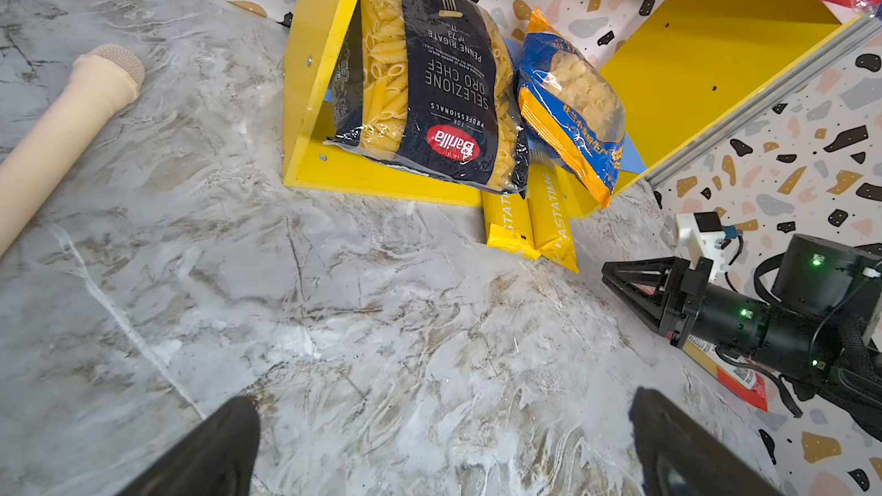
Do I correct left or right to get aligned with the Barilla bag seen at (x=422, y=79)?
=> Left
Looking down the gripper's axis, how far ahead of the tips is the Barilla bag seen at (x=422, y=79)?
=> 27.4 centimeters
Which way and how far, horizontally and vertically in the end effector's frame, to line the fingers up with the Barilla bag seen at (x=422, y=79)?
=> Left: 1.7 centimeters / up: 3.1 centimeters
